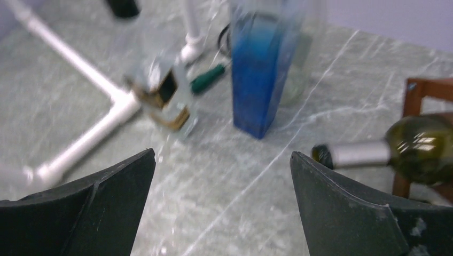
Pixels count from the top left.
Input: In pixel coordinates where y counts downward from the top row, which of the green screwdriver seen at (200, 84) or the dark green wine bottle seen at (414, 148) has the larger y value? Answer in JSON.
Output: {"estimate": "the dark green wine bottle"}
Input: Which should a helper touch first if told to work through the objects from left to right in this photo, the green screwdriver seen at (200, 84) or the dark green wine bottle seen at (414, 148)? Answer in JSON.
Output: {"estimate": "the green screwdriver"}
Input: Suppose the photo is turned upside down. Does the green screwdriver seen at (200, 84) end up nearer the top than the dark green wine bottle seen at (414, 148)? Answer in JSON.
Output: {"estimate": "no"}
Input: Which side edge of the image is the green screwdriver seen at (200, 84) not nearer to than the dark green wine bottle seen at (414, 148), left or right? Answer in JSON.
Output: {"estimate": "right"}
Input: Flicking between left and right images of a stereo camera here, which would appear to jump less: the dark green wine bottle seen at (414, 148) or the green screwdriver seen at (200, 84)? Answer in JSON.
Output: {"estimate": "the green screwdriver"}
